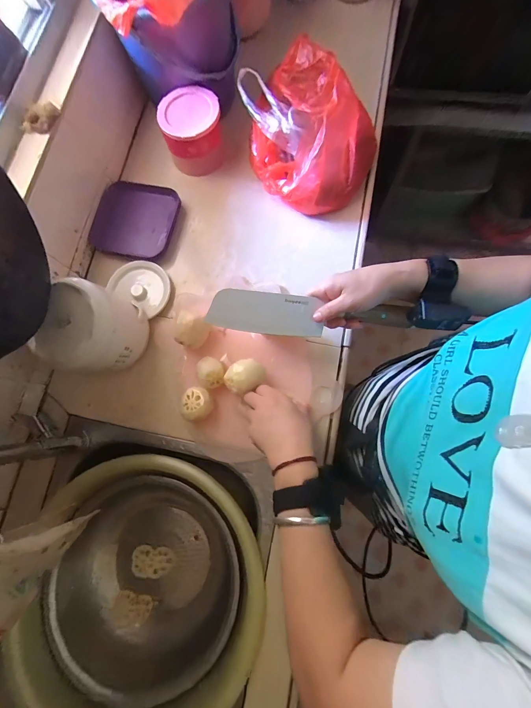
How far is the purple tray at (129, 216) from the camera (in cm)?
55.4
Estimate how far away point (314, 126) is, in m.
0.439
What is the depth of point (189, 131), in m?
0.502
